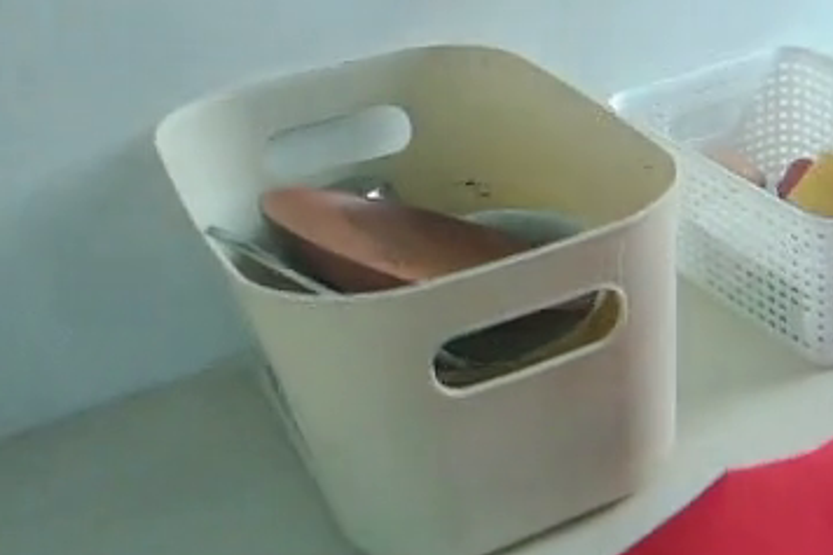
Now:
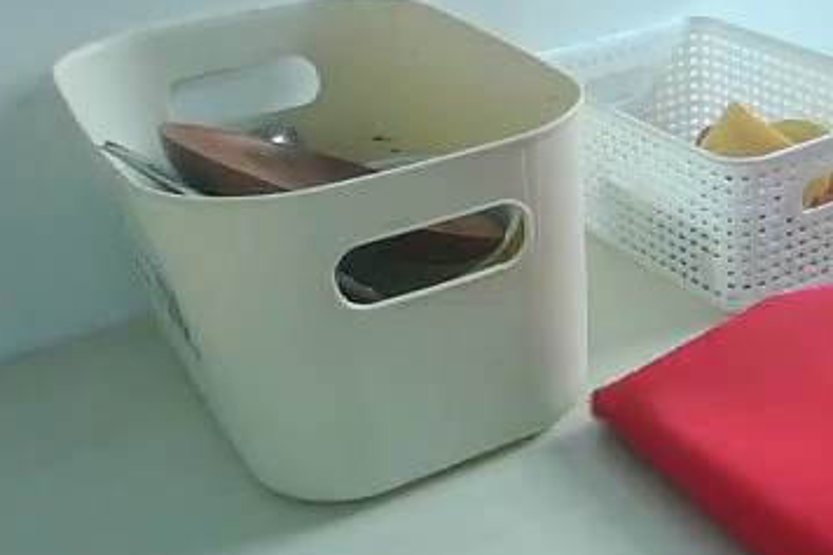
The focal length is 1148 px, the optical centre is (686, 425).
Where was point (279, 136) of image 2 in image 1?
[374, 191]
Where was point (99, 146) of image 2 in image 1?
[201, 229]
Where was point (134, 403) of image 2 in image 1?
[233, 458]
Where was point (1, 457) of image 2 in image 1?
[107, 514]
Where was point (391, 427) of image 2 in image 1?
[483, 503]
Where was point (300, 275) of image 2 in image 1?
[396, 368]
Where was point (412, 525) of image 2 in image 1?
out of view
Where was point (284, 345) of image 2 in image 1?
[380, 430]
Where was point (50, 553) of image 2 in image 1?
out of view
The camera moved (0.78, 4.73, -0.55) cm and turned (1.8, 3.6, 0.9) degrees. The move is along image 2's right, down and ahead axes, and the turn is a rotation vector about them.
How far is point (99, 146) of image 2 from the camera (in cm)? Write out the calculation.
Same point in image 1: (201, 229)
Lens distortion: small
With the camera's turn undone = (201, 229) rotated by (-1.8, -3.6, -0.9) degrees = (113, 269)
Disparity in y = 269 - 146 = 123 px
Pixels from centre = 269 - 425 = -156 px
Depth = (focal length · move down - pixels from centre · move ahead) / disparity = (1148 · 4.73 - (-156) · (-0.55)) / 123 = (5430.04 - 85.8) / 123 = 5344.24 / 123 = 43.4 cm
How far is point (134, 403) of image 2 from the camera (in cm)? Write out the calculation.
Same point in image 1: (233, 458)
Lens distortion: small
With the camera's turn undone = (233, 458) rotated by (-1.8, -3.6, -0.9) degrees = (148, 503)
Disparity in y = 503 - 403 = 100 px
Pixels from centre = 503 - 425 = 78 px
Depth = (focal length · move down - pixels from centre · move ahead) / disparity = (1148 · 4.73 - 78 · (-0.55)) / 100 = (5430.04 - (-42.9)) / 100 = 5472.94 / 100 = 54.7 cm
